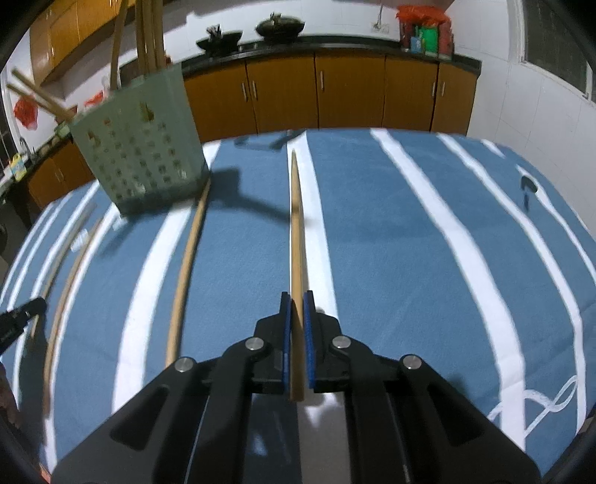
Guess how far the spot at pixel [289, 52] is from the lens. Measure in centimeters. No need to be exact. 93 centimeters
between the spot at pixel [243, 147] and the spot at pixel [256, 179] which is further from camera the spot at pixel [243, 147]
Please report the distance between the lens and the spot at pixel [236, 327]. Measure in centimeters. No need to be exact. 14 centimeters
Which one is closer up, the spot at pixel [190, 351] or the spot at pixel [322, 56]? the spot at pixel [190, 351]
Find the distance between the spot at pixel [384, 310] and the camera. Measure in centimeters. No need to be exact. 14 centimeters
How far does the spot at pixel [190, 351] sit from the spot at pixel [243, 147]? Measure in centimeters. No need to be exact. 28 centimeters
